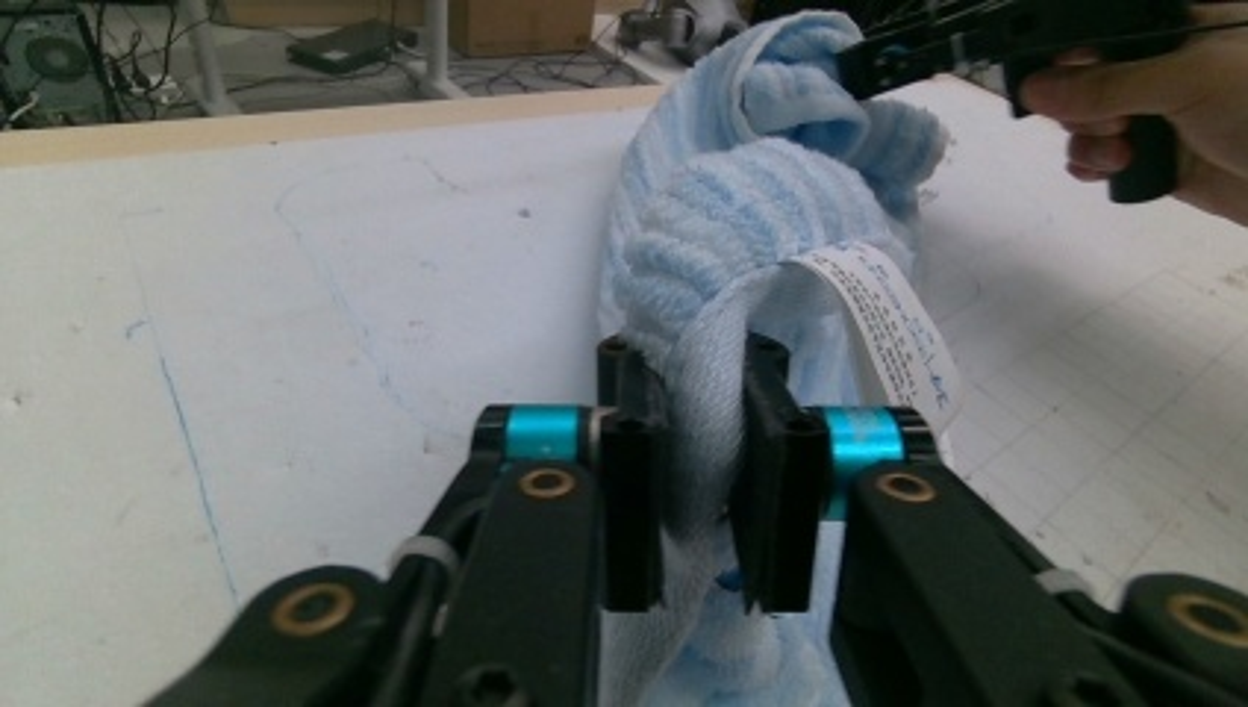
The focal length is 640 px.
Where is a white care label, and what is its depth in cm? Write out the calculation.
Location: (899, 337)
Opposite edges: (834, 244), (949, 419)
Size in pixels = √((949 − 834)² + (419 − 244)²) = 209 px
True size ≈ 4.2 cm
Depth = focal length × true size ÷ size in pixels = 640 × 4.2 ÷ 209 = 12.9 cm
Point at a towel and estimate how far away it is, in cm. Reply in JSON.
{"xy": [772, 169], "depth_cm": 15.2}
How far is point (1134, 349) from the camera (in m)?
0.289
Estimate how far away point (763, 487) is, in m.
0.084
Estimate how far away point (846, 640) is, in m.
0.073
